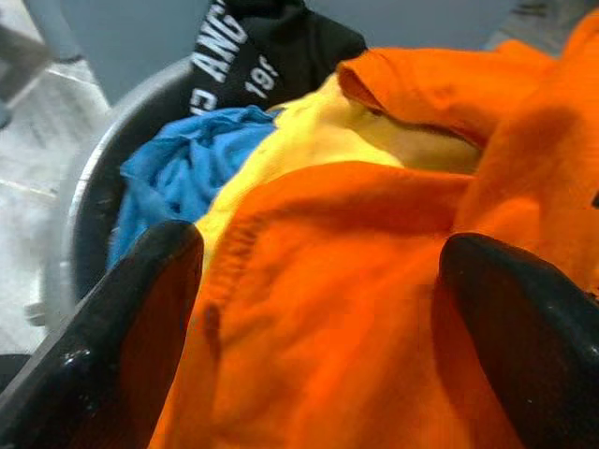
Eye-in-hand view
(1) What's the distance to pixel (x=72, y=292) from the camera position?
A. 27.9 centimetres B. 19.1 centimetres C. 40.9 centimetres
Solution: B
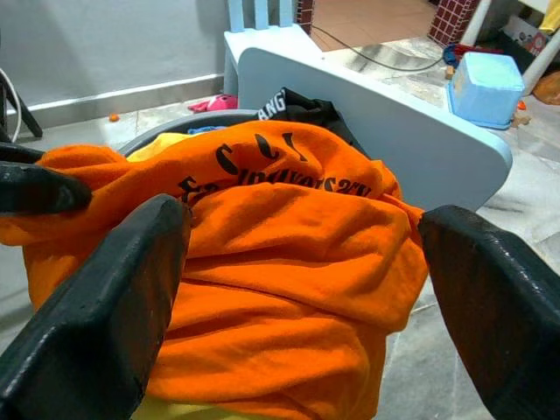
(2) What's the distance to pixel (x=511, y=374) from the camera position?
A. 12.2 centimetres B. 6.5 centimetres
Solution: B
